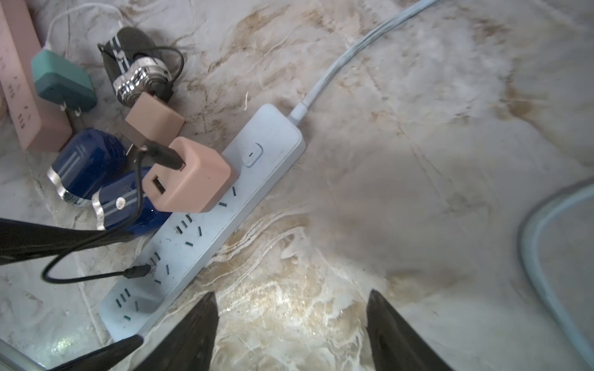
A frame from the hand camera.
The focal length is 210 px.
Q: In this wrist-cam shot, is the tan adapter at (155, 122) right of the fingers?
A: nope
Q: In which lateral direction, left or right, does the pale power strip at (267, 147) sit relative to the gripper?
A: Relative to my fingers, the pale power strip at (267, 147) is on my left.
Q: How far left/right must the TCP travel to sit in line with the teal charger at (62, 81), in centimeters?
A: The TCP must translate sideways to align with the teal charger at (62, 81), by 24.1 centimeters to the left.
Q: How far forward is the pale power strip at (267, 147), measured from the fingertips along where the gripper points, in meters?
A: To be level with the pale power strip at (267, 147), the gripper must still advance 0.092 meters.
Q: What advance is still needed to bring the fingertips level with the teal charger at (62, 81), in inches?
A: Along where the gripper points, the separation between its tips and the teal charger at (62, 81) is 6.8 inches.
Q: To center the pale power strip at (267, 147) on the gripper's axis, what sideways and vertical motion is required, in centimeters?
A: The alignment correction needed for the pale power strip at (267, 147) in the gripper frame is 2.1 centimeters to the left and 4.0 centimeters up.
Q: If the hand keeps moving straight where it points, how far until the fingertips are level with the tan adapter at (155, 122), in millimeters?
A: Looking down the gripper's axis, the fingertips are behind the tan adapter at (155, 122) by 131 millimeters.
